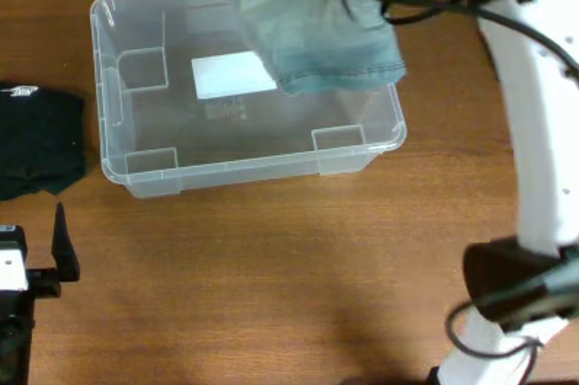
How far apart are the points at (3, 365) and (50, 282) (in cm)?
11.2
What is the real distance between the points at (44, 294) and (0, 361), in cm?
14.2
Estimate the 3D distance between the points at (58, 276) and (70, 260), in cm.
3.9
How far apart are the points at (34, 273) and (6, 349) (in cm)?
10.7
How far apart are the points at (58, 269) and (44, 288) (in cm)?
2.5
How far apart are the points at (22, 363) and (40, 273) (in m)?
0.090
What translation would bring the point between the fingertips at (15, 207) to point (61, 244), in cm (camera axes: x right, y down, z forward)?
6.6, 3.4, -5.4
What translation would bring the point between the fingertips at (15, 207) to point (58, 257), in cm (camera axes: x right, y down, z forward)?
6.2, 4.9, -5.1
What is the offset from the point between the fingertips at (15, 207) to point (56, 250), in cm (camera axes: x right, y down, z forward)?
6.1, 4.0, -6.0
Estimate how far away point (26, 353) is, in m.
0.675
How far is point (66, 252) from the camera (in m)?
0.705
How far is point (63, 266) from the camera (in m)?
0.720
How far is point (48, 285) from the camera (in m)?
0.708
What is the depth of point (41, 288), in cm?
71.5
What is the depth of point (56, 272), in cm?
74.2
